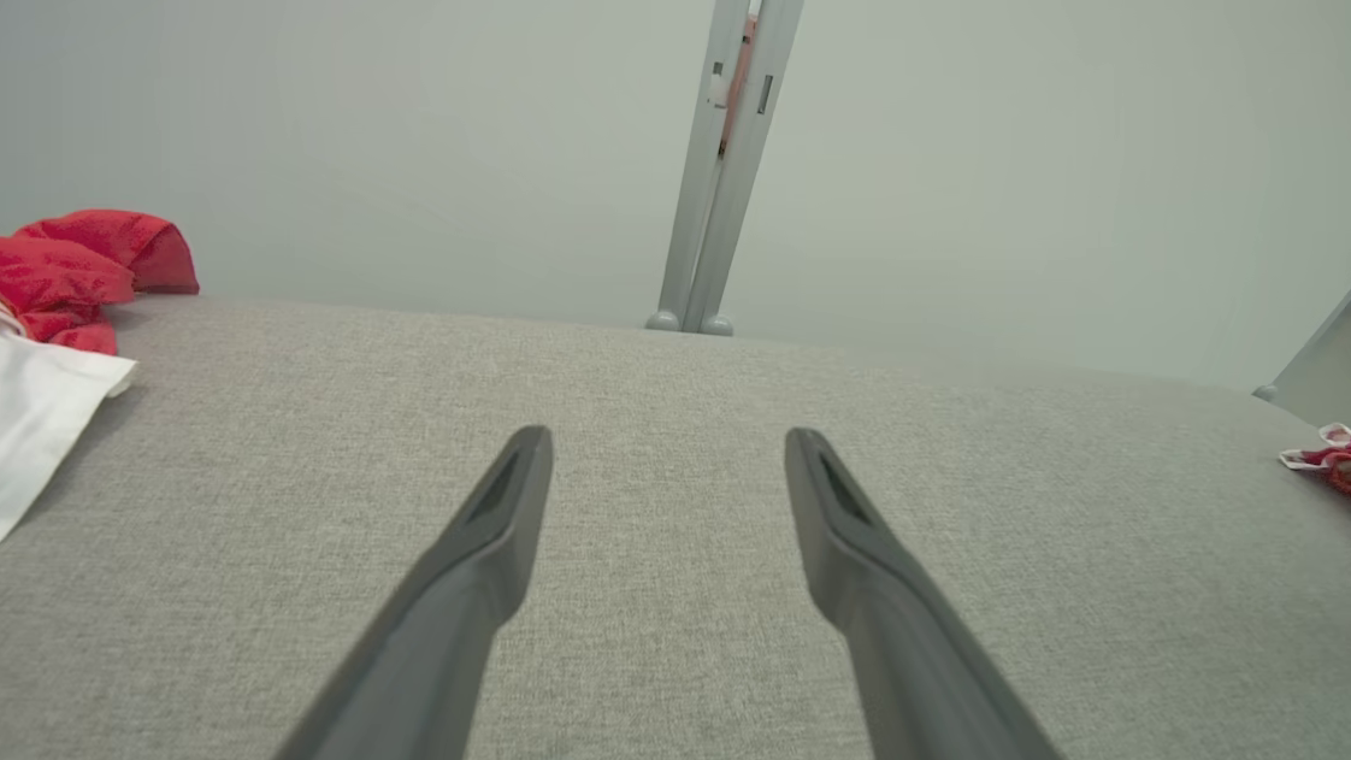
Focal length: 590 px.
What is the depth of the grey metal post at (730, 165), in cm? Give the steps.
True size ≈ 7.8 cm
Opposite edges: (686, 156), (758, 171)
Size in pixels = √((758 - 686)² + (171 - 156)²) = 74 px
Depth = focal length · true size / size in pixels = 590 · 7.8 / 74 = 62.2 cm
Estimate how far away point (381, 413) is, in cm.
26.0
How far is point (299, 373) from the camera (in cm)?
27.7
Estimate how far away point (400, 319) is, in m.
0.35
